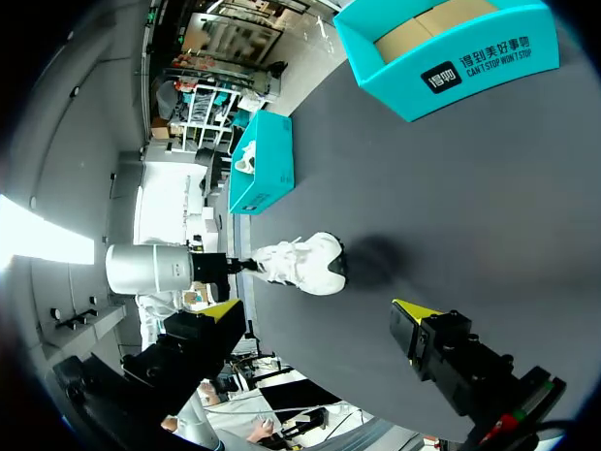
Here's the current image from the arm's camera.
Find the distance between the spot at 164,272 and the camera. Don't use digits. thirty-two centimetres
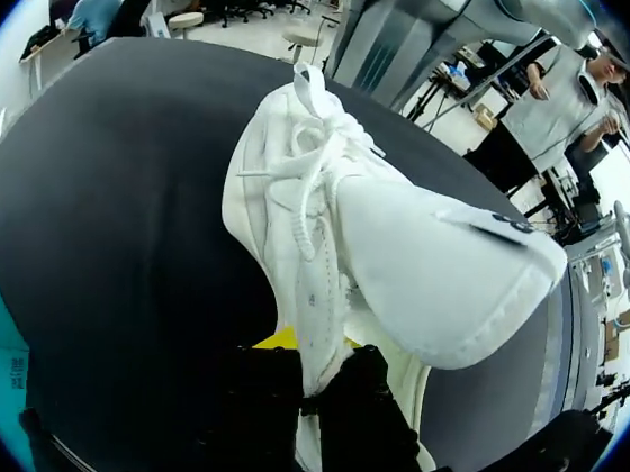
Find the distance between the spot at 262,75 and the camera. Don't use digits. thirty-six centimetres
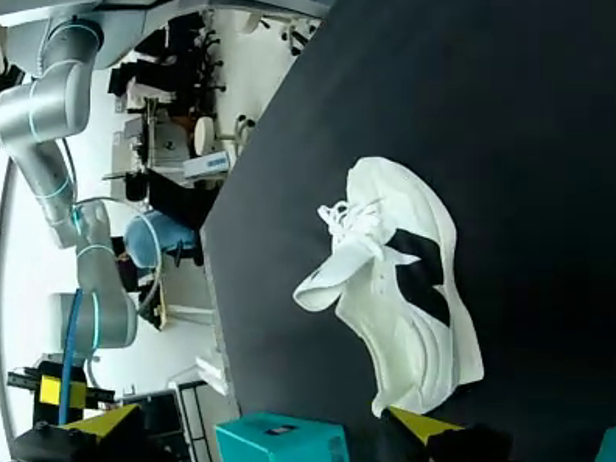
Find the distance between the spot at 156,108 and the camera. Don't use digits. three hundred thirty-six centimetres
